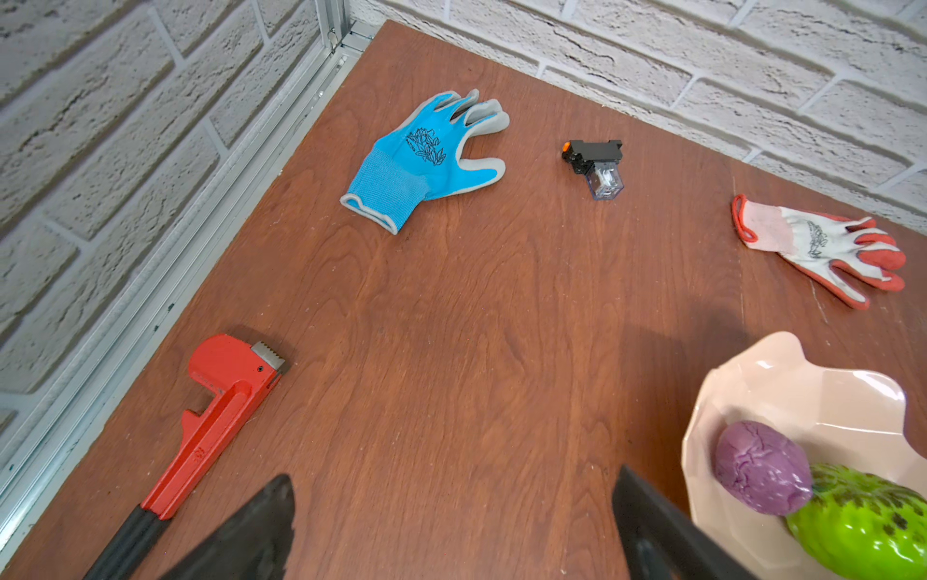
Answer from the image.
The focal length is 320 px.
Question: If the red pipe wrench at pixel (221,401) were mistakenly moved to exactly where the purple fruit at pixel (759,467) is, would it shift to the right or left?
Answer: right

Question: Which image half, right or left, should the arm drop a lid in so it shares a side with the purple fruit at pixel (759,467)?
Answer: right

